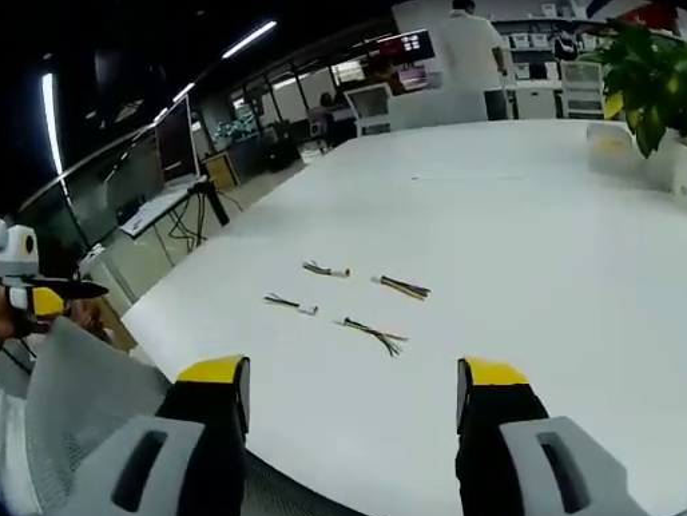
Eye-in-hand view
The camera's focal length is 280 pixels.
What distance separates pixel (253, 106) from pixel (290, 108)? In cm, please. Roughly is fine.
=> 82 centimetres.
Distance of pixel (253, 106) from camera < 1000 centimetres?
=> Yep.
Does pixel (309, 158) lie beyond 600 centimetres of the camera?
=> Nope.
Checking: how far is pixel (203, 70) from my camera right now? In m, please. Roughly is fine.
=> 4.19 metres.
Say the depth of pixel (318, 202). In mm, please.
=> 682 millimetres.
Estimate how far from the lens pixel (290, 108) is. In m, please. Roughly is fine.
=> 5.08 metres.
